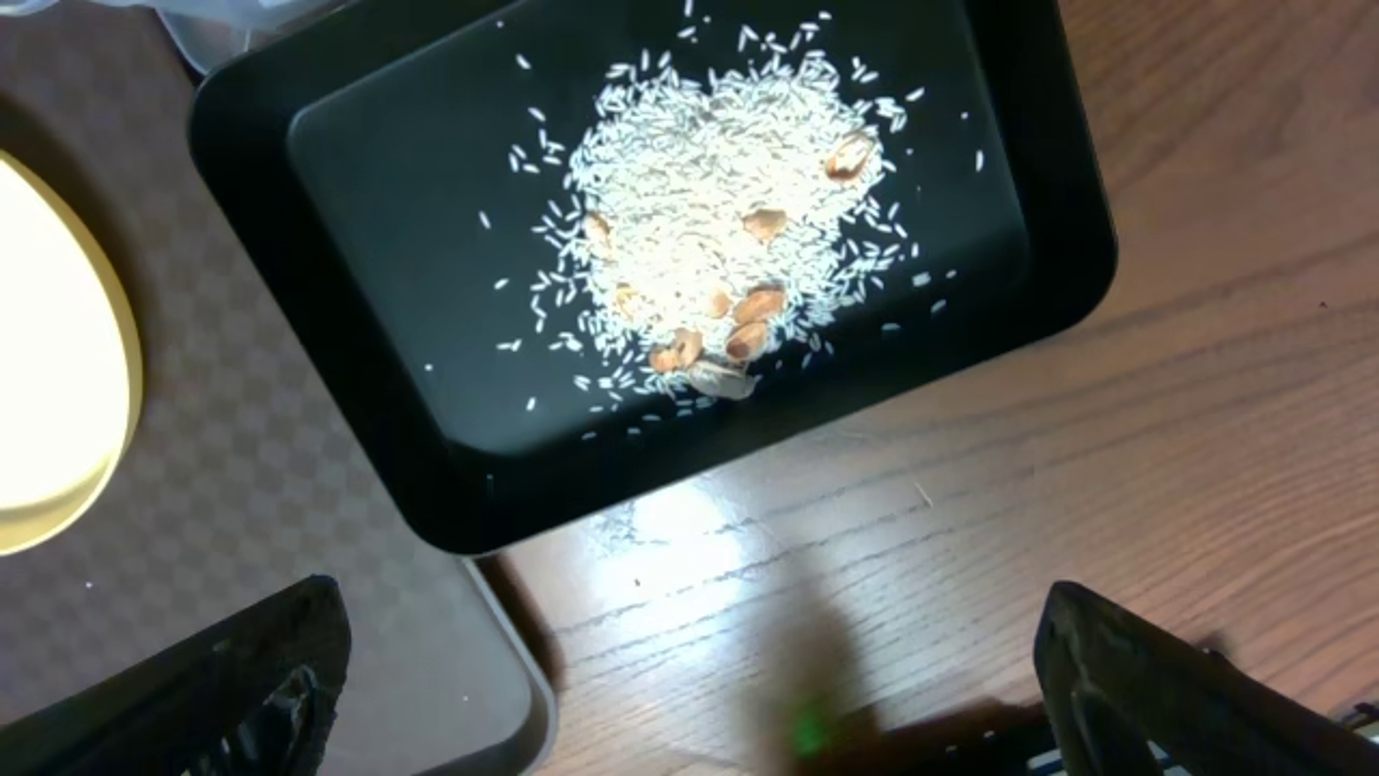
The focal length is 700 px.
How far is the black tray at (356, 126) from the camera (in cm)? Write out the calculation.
True size ≈ 27.2 cm
Edges: (294, 326), (1060, 36)
Size in pixels = √((1060 − 294)² + (326 − 36)²) = 819 px
Depth = focal length × true size / size in pixels = 700 × 27.2 / 819 = 23.2 cm
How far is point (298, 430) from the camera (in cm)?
29.4
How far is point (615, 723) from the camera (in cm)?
33.9
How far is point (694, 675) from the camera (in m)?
0.33
